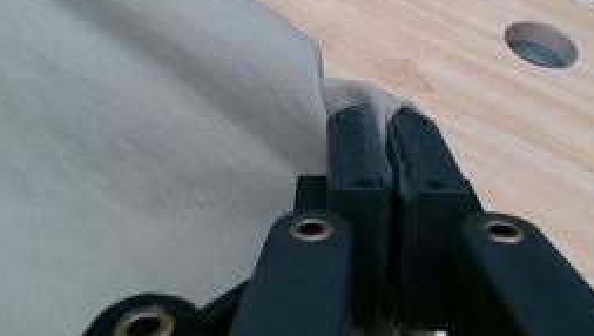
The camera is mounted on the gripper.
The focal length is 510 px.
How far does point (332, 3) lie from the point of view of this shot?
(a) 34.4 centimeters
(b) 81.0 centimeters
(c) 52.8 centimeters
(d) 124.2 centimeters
(a)
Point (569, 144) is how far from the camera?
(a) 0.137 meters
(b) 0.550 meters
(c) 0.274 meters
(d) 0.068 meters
(c)
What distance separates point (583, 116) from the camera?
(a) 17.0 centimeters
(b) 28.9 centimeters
(b)
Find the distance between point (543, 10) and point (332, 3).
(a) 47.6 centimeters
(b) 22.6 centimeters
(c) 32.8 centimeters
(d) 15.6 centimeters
(d)
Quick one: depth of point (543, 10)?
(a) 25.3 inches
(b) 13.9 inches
(b)
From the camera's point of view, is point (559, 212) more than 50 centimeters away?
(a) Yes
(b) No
(b)
